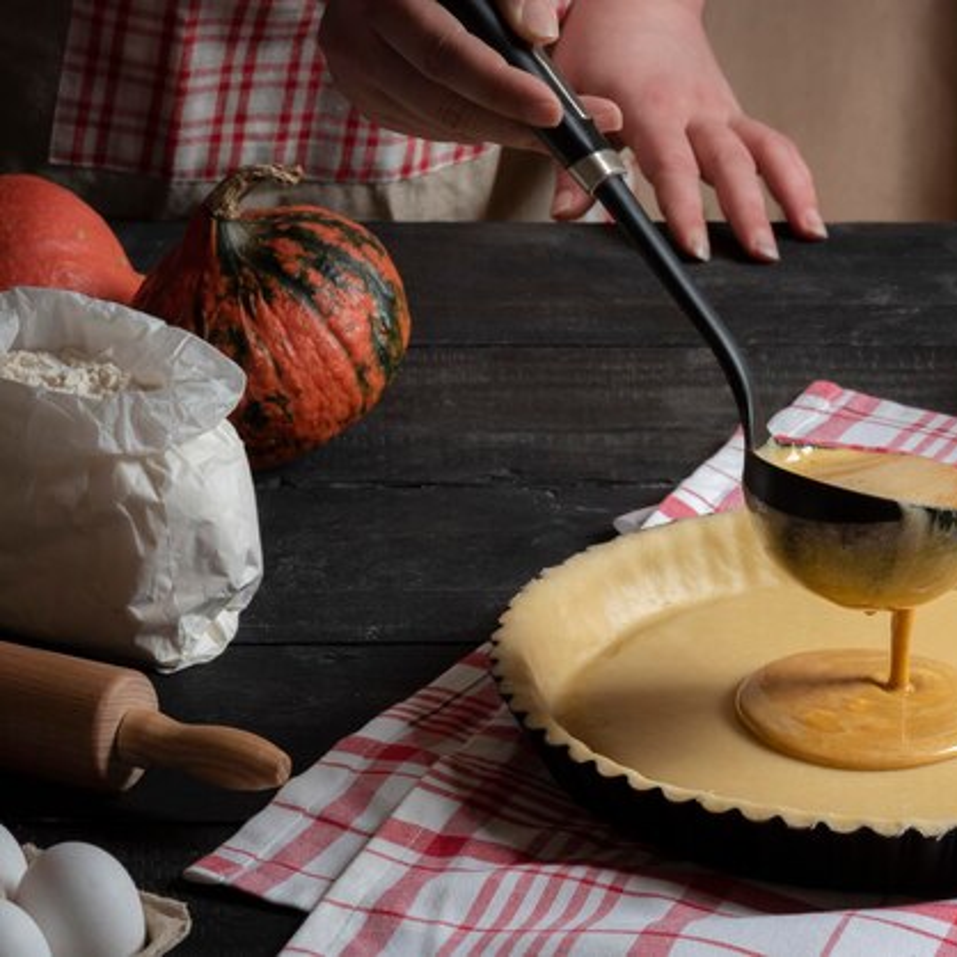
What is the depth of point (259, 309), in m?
1.558
